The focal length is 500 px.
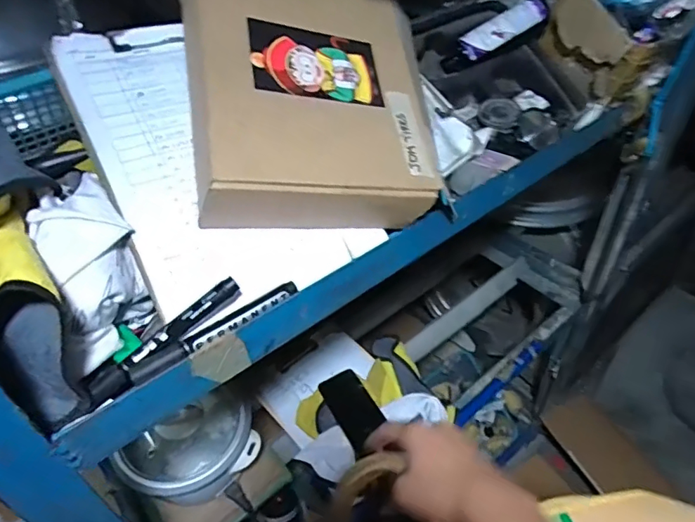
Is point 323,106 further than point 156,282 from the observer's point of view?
Yes

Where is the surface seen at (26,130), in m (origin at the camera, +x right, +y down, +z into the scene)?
(-0.313, -0.127, 0.496)

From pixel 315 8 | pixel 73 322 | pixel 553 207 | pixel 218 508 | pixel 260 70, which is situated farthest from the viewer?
pixel 553 207

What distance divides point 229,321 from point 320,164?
150mm

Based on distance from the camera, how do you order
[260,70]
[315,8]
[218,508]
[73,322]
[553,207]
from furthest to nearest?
[553,207] > [218,508] > [315,8] > [260,70] > [73,322]

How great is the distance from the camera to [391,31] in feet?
1.677

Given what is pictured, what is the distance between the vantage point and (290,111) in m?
0.434

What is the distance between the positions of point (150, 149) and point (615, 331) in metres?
1.811

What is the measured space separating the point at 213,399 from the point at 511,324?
1342mm

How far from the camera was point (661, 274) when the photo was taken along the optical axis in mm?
1928

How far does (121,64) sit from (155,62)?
0.031 m

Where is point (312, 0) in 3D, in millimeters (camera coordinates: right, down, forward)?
(-34, -253, 488)

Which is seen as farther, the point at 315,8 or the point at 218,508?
the point at 218,508

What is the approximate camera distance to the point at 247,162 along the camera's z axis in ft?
1.293

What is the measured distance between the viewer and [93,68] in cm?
45.9

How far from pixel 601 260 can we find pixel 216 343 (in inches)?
39.22

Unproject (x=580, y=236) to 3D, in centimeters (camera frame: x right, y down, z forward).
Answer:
(73.9, -7.9, 158.2)

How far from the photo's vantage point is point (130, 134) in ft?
1.480

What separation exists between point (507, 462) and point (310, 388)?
0.777 meters

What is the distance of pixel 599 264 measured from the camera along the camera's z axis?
113.4 centimetres

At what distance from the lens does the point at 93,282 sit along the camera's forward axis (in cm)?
38.9

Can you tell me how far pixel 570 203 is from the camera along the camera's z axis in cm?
148.8

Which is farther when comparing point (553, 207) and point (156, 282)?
point (553, 207)
